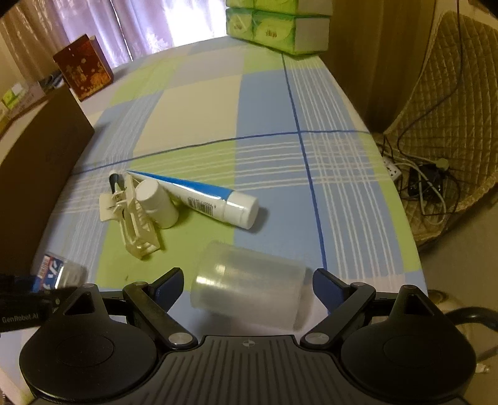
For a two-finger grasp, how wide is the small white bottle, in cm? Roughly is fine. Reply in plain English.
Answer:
The width of the small white bottle is 3 centimetres.
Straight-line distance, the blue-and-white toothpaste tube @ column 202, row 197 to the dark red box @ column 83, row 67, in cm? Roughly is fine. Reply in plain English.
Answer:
Measured in 3D, the distance from the blue-and-white toothpaste tube to the dark red box is 53 centimetres.
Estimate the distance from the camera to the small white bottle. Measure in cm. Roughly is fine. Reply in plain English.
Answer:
Relative to the camera, the small white bottle sits at a depth of 19 centimetres.
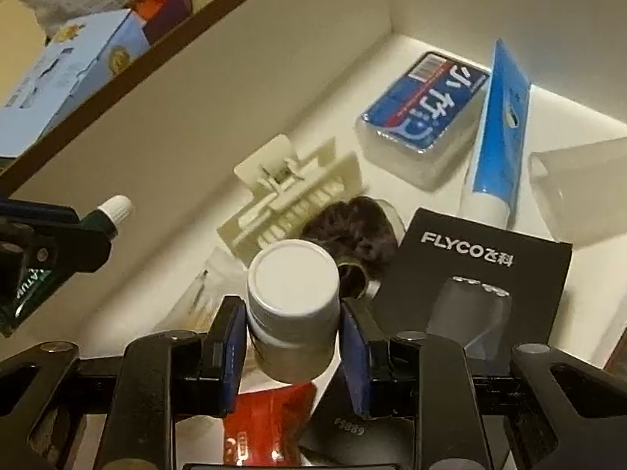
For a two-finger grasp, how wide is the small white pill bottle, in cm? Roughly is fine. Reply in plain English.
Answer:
The width of the small white pill bottle is 2 centimetres.
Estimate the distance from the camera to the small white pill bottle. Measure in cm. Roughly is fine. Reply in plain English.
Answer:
Relative to the camera, the small white pill bottle sits at a depth of 12 centimetres.
